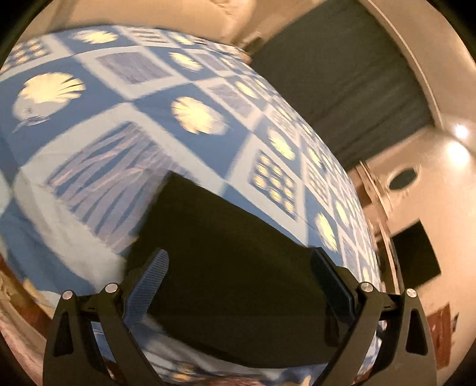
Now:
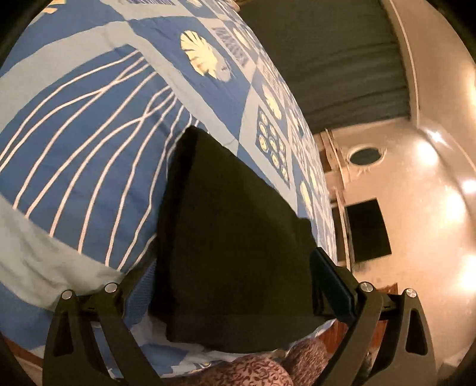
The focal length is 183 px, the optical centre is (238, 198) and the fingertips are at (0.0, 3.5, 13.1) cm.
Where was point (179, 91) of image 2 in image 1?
[169, 150]
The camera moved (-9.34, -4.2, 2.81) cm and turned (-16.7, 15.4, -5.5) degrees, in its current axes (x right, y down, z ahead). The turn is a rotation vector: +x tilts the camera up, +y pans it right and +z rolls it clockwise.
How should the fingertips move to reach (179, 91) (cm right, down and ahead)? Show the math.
In image 1: (169, 150)
Lens distortion: large, but it has little effect on this depth
With the camera's turn undone = (169, 150) rotated by (16.7, -15.4, 5.5) degrees = (97, 59)
Parallax in x = 97 - 179 = -82 px
Pixels from centre = 97 - 238 = -141 px
Depth = (focal length · move right - pixels from centre · move ahead) / parallax = (183 · (-9.34) - (-141) · 2.81) / (-82) = (-1709.22 - (-396.21)) / (-82) = -1313.01 / (-82) = 16.0 cm
Right of the camera ≈ -6.2 cm
Down from the camera ≈ -11.3 cm
Offset = (right, down, depth) - fingertips = (-6.2, -11.3, 16.0) - (0.0, 3.5, 13.1) = (-6.2, -14.8, 2.9) cm
Between the fingers? no
